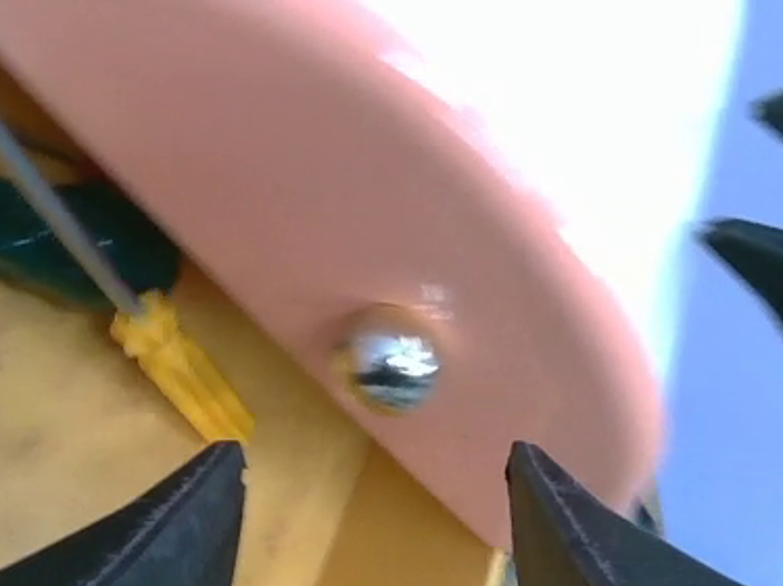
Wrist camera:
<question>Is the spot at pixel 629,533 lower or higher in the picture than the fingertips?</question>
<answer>lower</answer>
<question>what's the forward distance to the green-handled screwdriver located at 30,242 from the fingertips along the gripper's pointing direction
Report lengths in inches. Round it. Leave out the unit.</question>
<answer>3</answer>
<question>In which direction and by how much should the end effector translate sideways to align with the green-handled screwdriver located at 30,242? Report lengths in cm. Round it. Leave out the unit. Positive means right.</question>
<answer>-9</answer>
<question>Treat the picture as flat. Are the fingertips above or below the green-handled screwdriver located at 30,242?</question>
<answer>below</answer>
